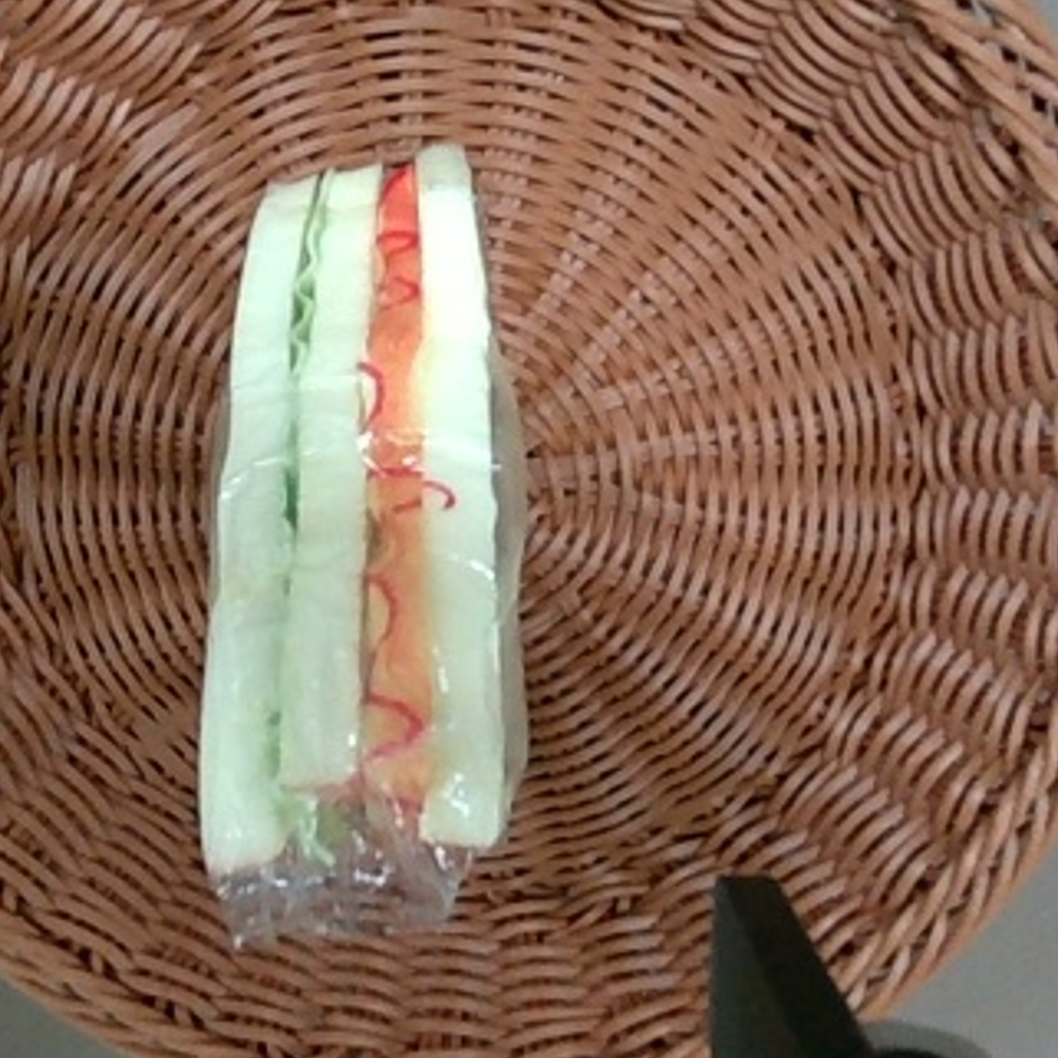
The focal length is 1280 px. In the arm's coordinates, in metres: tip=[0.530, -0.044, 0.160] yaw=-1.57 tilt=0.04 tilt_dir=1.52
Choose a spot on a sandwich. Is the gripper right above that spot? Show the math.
Sandwich: pixel (357, 535)
Going straight down, the gripper lands at: (368, 791)
Error right in the image ≈ -0.003 m
Error up in the image ≈ 0.035 m
Image right, in the arm's axes = (cos(yaw), sin(yaw)) = (cos(-1.57), sin(-1.57)) = (0.001, -1.000)
Image up, in the arm's axes = (-sin(yaw), cos(yaw)) = (1.000, 0.001)
Move = error right * image right + error up * image up = -0.003 * (0.001, -1.000) + 0.035 * (1.000, 0.001) = (0.035, 0.003) m
Target = tip + move = (0.530, -0.044) + (0.035, 0.003) = (0.565, -0.041) m
Length of the move = sqrt(0.035^2 + 0.003^2) = 0.035 m
Lined up (within 0.02 m)? 0.035 >= 0.02, so no
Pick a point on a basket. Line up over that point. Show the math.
Basket: pixel (832, 341)
Going straight down, the gripper lands at: (368, 791)
Error right in the image ≈ 0.098 m
Error up in the image ≈ 0.062 m
Image right, in the arm's axes = (cos(yaw), sin(yaw)) = (cos(-1.57), sin(-1.57)) = (0.001, -1.000)
Image up, in the arm's axes = (-sin(yaw), cos(yaw)) = (1.000, 0.001)
Move = error right * image right + error up * image up = 0.098 * (0.001, -1.000) + 0.062 * (1.000, 0.001) = (0.062, -0.098) m
Target = tip + move = (0.530, -0.044) + (0.062, -0.098) = (0.592, -0.142) m
Length of the move = sqrt(0.062^2 + (-0.098)^2) = 0.116 m
Already lined up (within 0.02 m)? 0.116 >= 0.02, so no
